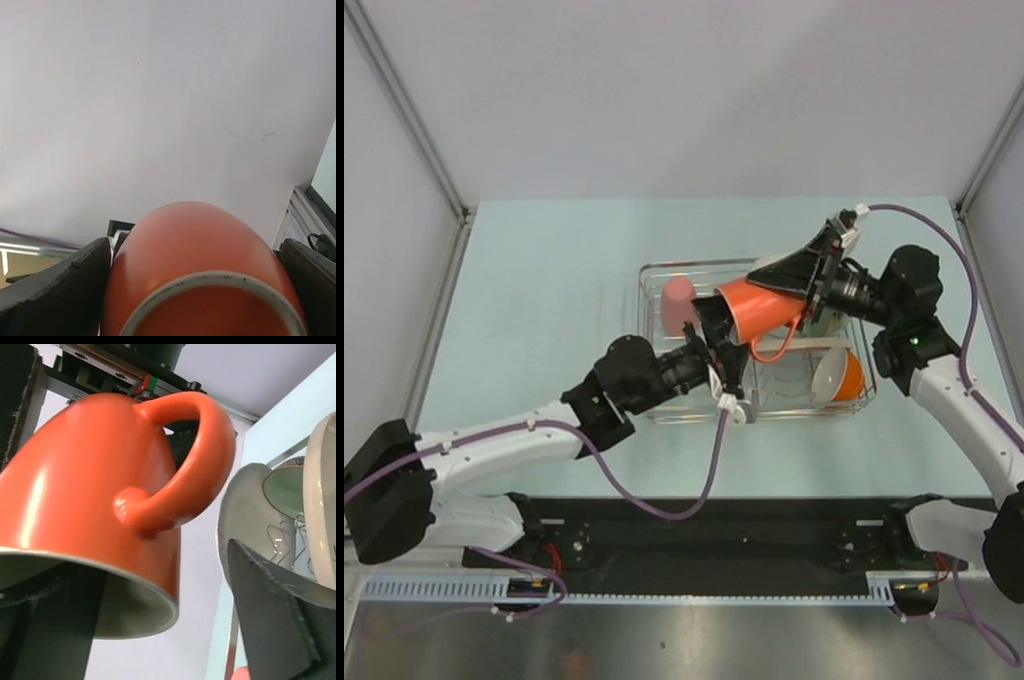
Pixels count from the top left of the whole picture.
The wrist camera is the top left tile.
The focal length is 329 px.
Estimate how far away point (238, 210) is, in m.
0.909
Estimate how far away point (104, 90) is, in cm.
73.9
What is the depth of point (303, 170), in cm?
85.6
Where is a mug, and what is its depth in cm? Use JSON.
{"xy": [206, 277], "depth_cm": 9.0}
